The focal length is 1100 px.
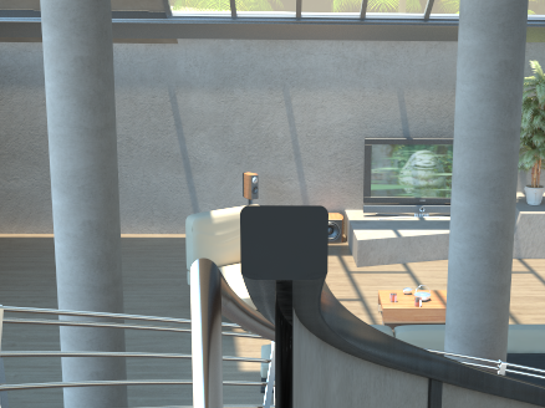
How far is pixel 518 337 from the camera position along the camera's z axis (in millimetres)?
8739

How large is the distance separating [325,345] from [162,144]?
1263 cm

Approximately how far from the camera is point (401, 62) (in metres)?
14.6

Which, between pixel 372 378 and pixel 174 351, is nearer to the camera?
pixel 372 378

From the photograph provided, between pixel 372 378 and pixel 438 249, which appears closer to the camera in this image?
pixel 372 378

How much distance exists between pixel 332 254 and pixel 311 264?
12908 mm

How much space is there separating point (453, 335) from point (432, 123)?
8.49m

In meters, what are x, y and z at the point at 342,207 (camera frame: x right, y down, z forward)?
(0.96, 0.04, 15.04)

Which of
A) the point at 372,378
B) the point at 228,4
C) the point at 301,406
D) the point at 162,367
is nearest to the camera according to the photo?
the point at 301,406

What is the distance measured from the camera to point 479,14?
6053 mm

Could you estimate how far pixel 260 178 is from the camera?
1496 cm

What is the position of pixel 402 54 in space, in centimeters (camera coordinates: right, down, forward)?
(171, -197, 1455)

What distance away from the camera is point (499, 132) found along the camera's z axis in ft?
20.3

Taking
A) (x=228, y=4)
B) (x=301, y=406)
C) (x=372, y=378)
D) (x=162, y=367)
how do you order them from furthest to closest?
(x=228, y=4) > (x=162, y=367) > (x=372, y=378) > (x=301, y=406)

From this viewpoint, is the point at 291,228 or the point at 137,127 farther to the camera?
the point at 137,127

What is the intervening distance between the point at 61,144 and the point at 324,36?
774 centimetres

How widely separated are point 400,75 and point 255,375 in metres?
5.77

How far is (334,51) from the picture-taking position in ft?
47.7

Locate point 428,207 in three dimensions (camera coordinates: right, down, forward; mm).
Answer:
(2080, 42, 14611)

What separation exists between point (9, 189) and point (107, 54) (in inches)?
364

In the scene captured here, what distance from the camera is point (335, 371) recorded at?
2.54 m

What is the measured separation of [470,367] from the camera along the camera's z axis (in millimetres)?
3807

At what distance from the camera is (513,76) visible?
6127 millimetres
